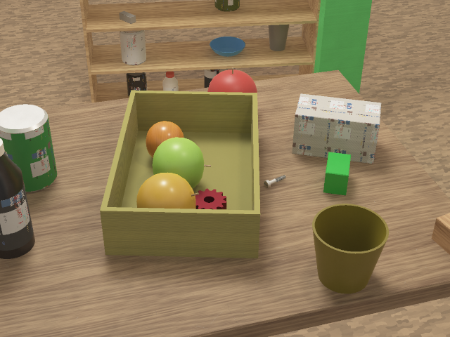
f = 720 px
- front-most of the cup at (x=348, y=236), the box at (x=336, y=127): The cup
- distance from camera to the block at (x=337, y=173): 102.2 centimeters
- straight-line distance pixel (x=84, y=186) to the block at (x=337, y=173): 37.0 centimeters
- direct distance pixel (x=222, y=135)–pixel (x=43, y=86): 174.1 centimeters
- camera depth of the can at (x=29, y=144): 99.0 centimeters
- pixel (x=84, y=186) depth estimate: 105.4 centimeters
- pixel (x=98, y=152) z-depth: 112.6 centimeters
